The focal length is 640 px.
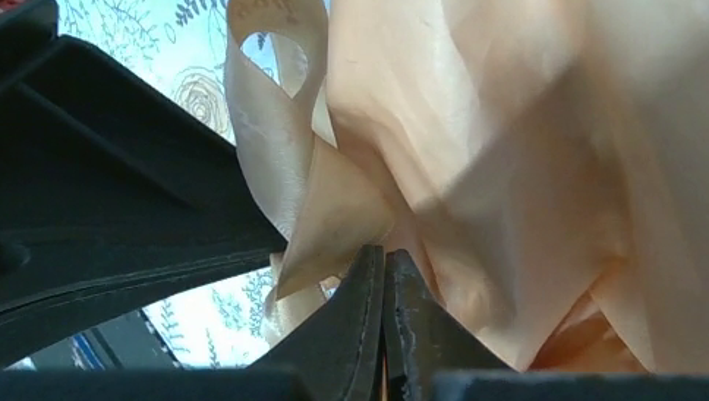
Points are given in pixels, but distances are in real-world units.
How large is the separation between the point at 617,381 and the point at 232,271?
132 mm

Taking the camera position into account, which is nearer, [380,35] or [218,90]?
[380,35]

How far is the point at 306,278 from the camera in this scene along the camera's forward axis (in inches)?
5.78

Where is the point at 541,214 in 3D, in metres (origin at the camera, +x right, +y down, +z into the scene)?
(0.036, 0.003, 0.121)

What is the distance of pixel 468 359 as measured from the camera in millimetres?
82

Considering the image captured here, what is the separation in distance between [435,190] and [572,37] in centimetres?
3.8

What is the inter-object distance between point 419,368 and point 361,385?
0.010 meters

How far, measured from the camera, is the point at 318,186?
144 mm

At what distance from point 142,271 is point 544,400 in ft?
0.402

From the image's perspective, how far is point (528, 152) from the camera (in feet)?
0.374

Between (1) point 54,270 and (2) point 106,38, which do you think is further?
(2) point 106,38

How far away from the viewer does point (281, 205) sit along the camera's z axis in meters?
0.150

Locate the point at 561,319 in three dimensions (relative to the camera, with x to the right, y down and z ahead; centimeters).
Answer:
(4.5, 2.6, 13.7)

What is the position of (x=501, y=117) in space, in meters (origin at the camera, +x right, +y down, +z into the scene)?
(0.026, -0.015, 0.110)

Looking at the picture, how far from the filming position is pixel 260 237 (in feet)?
0.505

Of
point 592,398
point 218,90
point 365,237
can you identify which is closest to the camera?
point 592,398

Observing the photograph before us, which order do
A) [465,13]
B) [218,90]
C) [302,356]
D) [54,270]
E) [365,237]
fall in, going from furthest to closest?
[218,90] > [365,237] > [54,270] > [465,13] > [302,356]

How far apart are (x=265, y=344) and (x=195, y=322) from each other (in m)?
0.045

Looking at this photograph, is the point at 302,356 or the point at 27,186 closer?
the point at 302,356

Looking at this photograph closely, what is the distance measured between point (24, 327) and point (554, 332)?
0.113 m

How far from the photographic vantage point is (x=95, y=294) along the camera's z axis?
0.140m

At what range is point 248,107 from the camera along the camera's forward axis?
0.482 feet

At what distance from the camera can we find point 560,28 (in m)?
0.105
